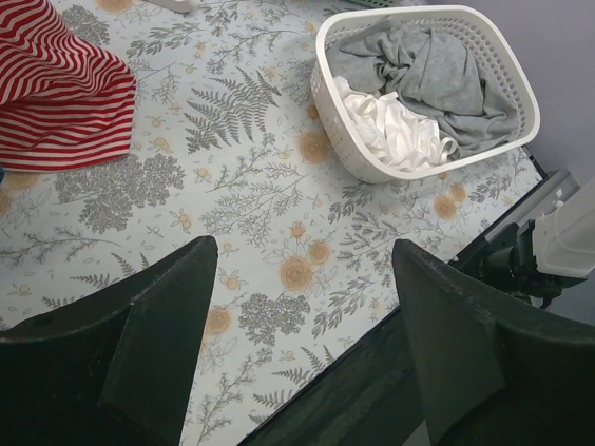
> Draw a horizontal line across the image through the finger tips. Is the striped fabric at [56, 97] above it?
yes
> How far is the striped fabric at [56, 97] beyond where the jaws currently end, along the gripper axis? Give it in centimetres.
25.7 centimetres
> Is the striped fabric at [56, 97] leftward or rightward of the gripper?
left
